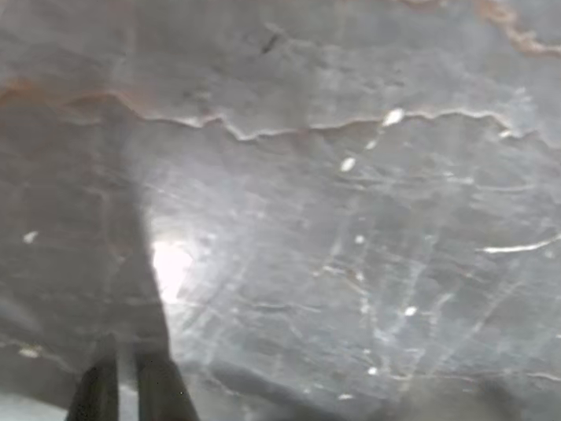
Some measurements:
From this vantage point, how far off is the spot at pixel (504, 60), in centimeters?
I'd say 9.4 centimeters.

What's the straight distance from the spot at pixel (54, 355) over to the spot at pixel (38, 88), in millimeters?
Approximately 47 millimeters.

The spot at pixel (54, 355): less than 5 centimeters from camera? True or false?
false

